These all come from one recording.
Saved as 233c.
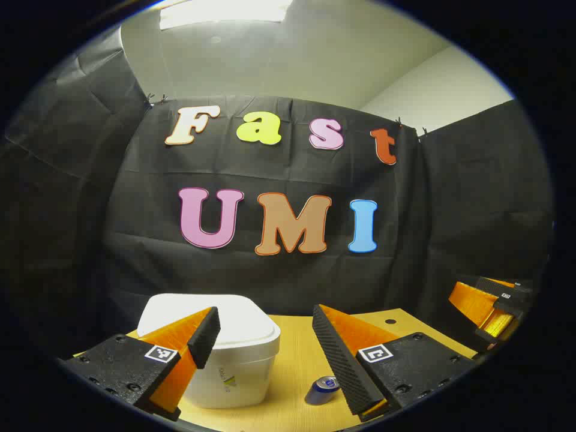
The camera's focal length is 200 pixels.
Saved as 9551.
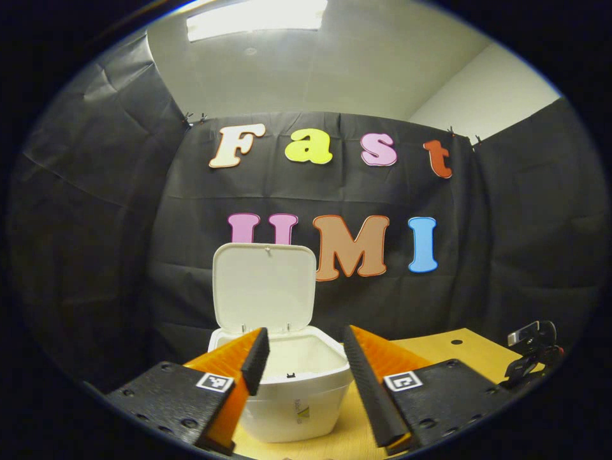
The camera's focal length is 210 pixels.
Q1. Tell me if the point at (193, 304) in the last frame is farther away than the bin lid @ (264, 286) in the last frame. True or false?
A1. True.

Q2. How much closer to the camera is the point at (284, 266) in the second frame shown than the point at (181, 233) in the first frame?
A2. 0.393 metres.

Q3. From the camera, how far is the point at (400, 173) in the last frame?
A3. 0.829 metres.

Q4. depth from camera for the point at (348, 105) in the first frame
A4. 1.845 metres.

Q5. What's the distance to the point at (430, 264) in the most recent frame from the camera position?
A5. 0.760 metres.

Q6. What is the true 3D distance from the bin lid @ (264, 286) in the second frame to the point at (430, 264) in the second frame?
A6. 0.758 metres.

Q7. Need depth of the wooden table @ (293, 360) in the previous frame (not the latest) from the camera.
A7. 0.398 metres.

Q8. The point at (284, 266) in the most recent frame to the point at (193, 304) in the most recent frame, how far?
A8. 0.693 metres.

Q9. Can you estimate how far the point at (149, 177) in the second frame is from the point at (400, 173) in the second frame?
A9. 1.158 metres.

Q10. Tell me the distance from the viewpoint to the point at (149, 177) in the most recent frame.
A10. 0.680 metres.

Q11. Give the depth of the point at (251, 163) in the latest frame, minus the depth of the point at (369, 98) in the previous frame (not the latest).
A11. -0.795 metres.

